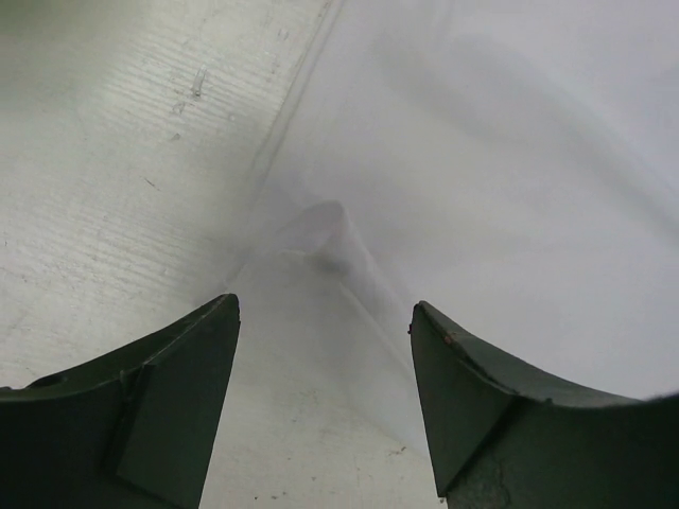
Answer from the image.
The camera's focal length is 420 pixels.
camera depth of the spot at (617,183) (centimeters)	24.8
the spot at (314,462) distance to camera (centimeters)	25.3
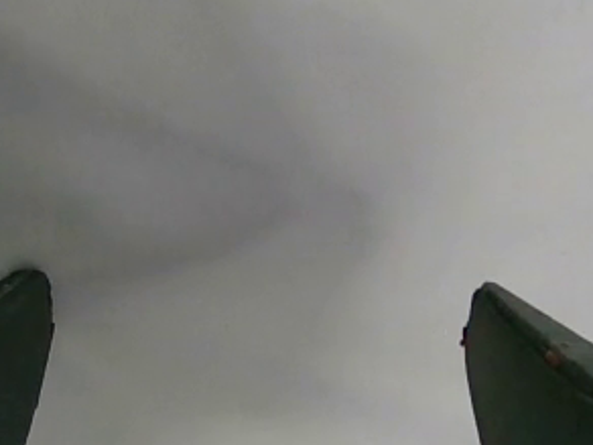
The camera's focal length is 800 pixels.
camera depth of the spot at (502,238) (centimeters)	20.2
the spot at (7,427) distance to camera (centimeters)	12.7
